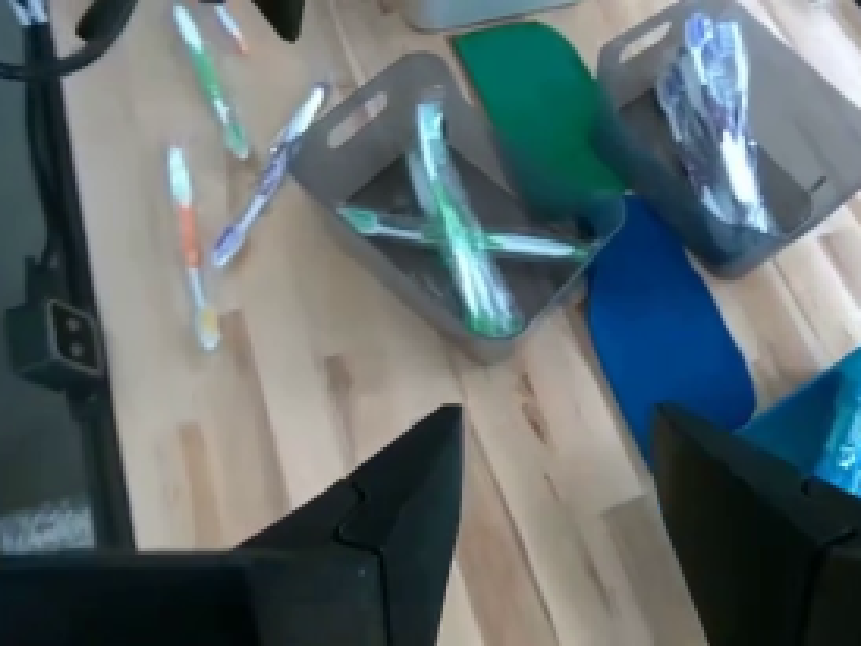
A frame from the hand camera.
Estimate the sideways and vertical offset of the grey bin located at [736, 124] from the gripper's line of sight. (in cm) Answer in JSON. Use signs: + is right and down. {"right_cm": 14.9, "down_cm": -4.2}
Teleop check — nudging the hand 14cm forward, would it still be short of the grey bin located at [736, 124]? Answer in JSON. {"result": true}
